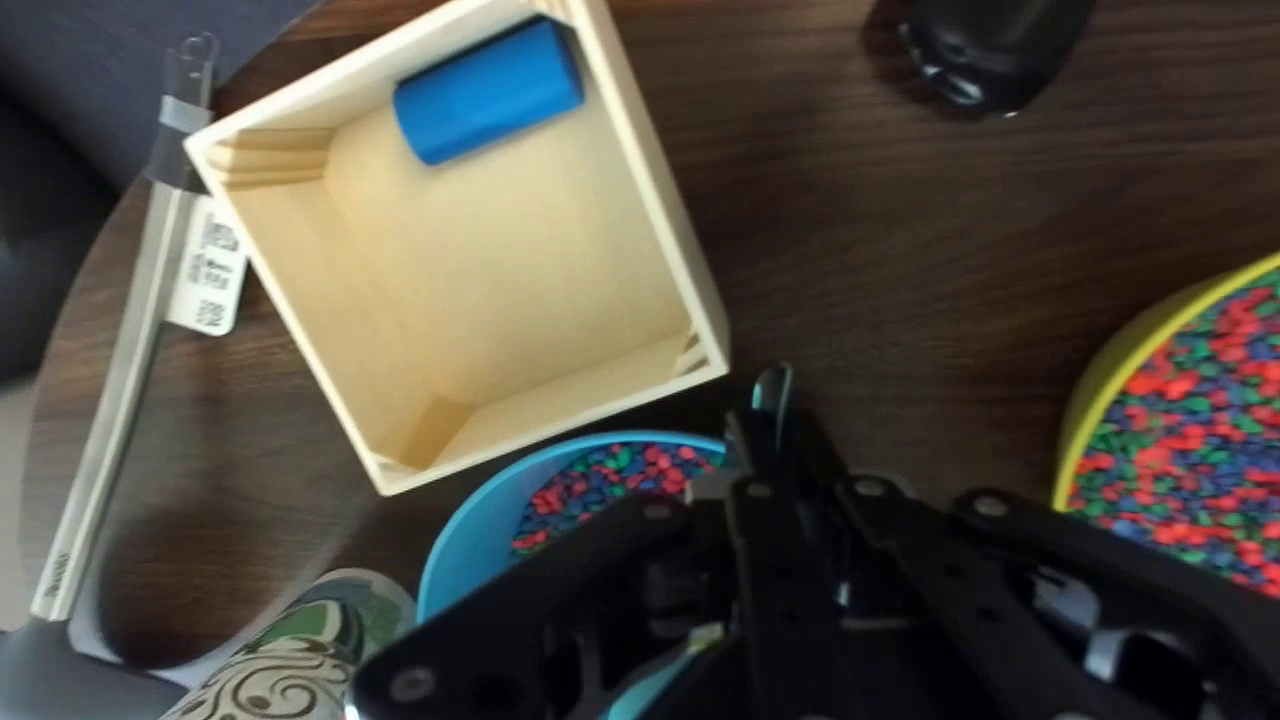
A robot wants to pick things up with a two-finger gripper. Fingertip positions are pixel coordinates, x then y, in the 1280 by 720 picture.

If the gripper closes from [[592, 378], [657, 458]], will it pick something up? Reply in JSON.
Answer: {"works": false, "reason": "off_balance"}

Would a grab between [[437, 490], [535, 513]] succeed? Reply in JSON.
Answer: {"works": true}

